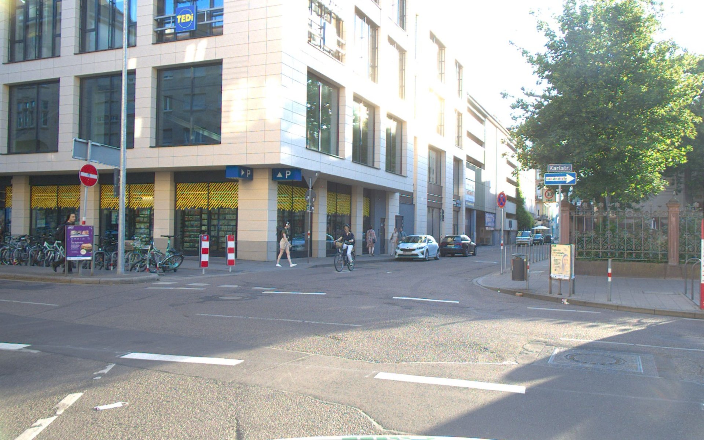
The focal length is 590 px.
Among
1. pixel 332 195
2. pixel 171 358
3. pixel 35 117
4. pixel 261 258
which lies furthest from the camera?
pixel 35 117

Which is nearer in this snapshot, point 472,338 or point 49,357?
point 49,357

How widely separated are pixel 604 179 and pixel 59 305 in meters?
18.1

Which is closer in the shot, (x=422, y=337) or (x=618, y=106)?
(x=422, y=337)

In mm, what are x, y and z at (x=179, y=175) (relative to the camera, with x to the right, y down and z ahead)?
(-8166, -1803, 27199)

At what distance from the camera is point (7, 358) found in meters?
7.22

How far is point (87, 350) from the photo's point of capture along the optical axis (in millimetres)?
7629

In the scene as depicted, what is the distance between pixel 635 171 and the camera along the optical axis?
69.8ft

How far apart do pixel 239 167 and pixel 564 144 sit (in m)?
12.9

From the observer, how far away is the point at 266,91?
78.5 feet

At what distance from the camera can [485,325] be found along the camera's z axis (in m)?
10.2

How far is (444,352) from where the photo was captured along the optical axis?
7633mm

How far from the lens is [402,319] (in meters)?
10.5

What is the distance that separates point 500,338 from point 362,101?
78.4 feet

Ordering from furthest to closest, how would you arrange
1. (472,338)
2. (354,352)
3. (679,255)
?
(679,255)
(472,338)
(354,352)

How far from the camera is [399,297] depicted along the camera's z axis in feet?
48.0

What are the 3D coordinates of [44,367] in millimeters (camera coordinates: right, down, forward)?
(-3551, 1638, 6720)

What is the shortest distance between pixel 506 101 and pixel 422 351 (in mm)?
16464

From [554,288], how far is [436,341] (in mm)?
10800

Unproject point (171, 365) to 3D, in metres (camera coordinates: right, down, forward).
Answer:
(-2.12, 1.62, 6.76)

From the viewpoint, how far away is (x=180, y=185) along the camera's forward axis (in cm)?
2734

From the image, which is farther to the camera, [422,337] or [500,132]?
[500,132]

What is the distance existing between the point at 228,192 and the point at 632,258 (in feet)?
54.5
